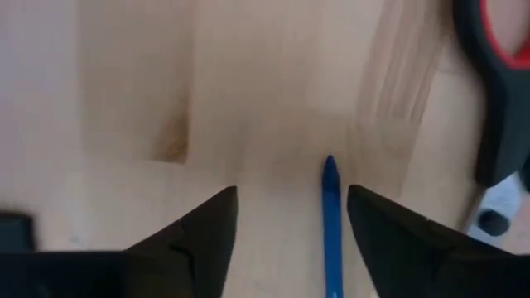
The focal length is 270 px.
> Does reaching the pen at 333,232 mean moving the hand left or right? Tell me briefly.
Right for the pen at 333,232.
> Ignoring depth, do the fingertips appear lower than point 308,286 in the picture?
No.
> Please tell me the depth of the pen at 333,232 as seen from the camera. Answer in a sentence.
It's 12.2cm away.
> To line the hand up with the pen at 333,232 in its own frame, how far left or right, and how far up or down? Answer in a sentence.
You'd move 2.0cm to the right and 2.2cm down.
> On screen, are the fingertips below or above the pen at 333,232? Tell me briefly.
In the picture, the fingertips are above the pen at 333,232.
